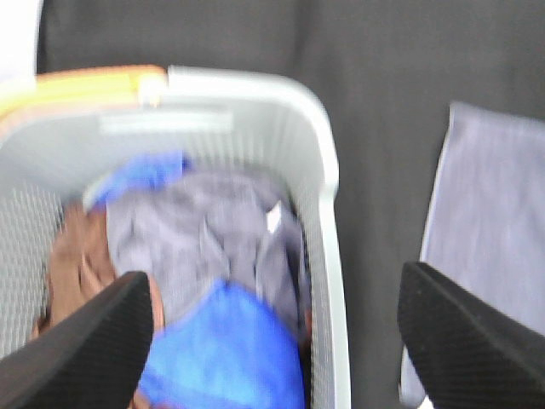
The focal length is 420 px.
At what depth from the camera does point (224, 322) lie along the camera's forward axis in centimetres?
39.0

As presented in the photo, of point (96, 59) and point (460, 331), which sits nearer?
point (460, 331)

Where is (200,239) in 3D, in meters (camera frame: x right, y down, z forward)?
(-0.068, 0.053, 0.407)

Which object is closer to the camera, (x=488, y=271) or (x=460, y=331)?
(x=460, y=331)

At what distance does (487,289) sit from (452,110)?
0.707 feet

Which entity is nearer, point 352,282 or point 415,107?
point 352,282

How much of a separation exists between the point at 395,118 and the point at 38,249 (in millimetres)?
412

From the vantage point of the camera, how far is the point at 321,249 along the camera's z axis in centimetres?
32.5

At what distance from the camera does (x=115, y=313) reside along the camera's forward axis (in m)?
0.095

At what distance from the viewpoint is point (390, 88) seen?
1.739 ft

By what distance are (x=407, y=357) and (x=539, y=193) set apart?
0.247 meters

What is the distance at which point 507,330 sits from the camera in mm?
82

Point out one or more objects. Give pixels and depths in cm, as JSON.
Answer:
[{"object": "grey basket", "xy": [329, 256], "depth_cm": 31.4}]

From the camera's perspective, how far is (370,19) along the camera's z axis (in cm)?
55.8

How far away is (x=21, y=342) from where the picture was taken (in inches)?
14.22

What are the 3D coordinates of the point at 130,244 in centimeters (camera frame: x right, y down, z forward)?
(-13.2, 5.5, 39.5)

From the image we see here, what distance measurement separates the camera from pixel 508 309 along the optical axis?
461mm

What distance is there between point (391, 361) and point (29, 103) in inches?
16.17
